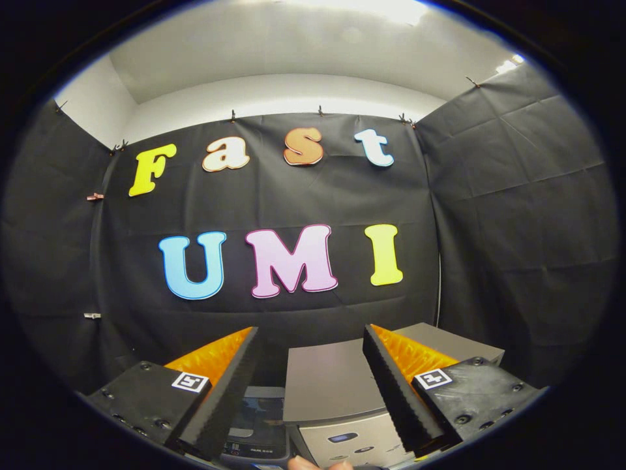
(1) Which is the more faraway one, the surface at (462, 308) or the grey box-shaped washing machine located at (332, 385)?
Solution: The surface at (462, 308) sits farther back.
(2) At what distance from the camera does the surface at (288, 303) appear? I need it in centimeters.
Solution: The surface at (288, 303) sits about 78 centimeters away.
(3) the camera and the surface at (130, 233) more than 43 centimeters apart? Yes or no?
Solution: Yes.
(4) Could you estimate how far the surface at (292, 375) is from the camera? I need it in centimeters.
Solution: Approximately 32 centimeters.
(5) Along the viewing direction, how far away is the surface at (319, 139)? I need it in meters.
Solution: About 0.99 meters.
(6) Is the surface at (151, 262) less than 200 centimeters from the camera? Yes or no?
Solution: Yes.
